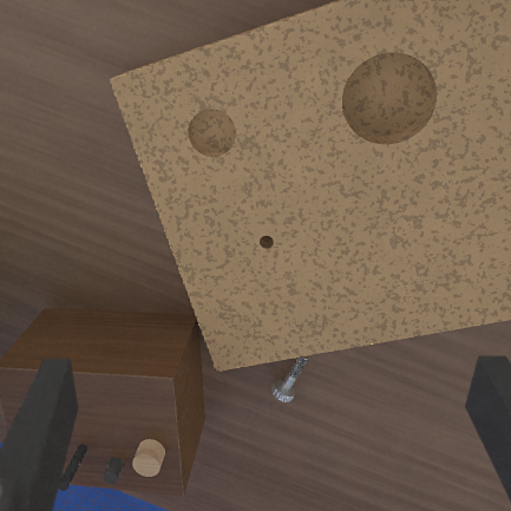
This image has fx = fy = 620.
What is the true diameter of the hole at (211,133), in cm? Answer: 2.0 centimetres
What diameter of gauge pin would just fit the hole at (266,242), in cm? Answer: 0.6 centimetres
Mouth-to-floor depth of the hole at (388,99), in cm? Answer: 1.6 centimetres
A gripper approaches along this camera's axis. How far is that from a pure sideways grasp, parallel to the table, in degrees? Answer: 66 deg
